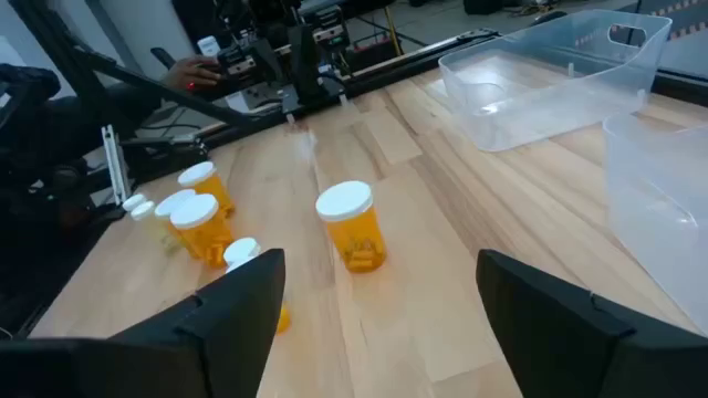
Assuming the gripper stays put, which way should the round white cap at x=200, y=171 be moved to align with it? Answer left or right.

Right

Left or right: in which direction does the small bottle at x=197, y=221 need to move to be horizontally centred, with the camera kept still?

Right

